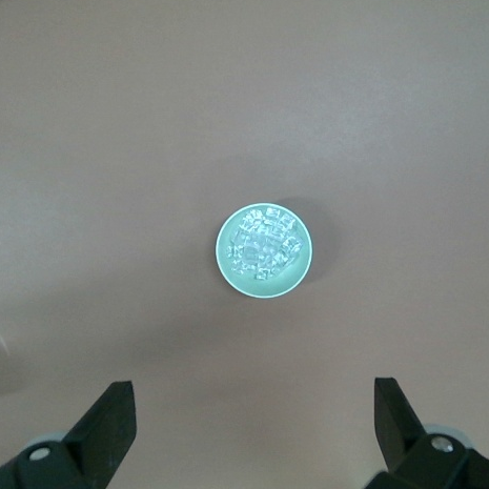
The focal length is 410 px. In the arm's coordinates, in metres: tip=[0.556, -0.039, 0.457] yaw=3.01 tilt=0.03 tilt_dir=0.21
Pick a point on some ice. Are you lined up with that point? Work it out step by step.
Ice: pixel (262, 245)
Where the gripper would land: (279, 241)
Error right in the picture ≈ -0.026 m
Error up in the picture ≈ -0.005 m
Picture right, in the arm's axes = (cos(yaw), sin(yaw)) = (cos(3.01), sin(3.01)) = (-0.991, 0.131)
Picture up, in the arm's axes = (-sin(yaw), cos(yaw)) = (-0.131, -0.991)
Move = error right × picture right + error up × picture up = -0.026 × (-0.991, 0.131) + (-0.005) × (-0.131, -0.991) = (0.026, 0.002) m
New position = tip + move = (0.556, -0.039) + (0.026, 0.002) = (0.582, -0.037) m
Distance to move = √(0.026² + 0.002²) = 0.026 m
Lined up (within 0.02 m)? 0.026 ≥ 0.02, so no
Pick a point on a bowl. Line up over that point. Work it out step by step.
Bowl: pixel (229, 268)
Where the gripper would land: (279, 241)
Error right in the picture ≈ -0.074 m
Error up in the picture ≈ -0.038 m
Picture right, in the arm's axes = (cos(yaw), sin(yaw)) = (cos(3.01), sin(3.01)) = (-0.991, 0.131)
Picture up, in the arm's axes = (-sin(yaw), cos(yaw)) = (-0.131, -0.991)
Move = error right × picture right + error up × picture up = -0.074 × (-0.991, 0.131) + (-0.038) × (-0.131, -0.991) = (0.078, 0.028) m
New position = tip + move = (0.556, -0.039) + (0.078, 0.028) = (0.634, -0.011) m
Distance to move = √(0.078² + 0.028²) = 0.083 m
Lined up before moving (within 0.02 m)? 0.083 ≥ 0.02, so no
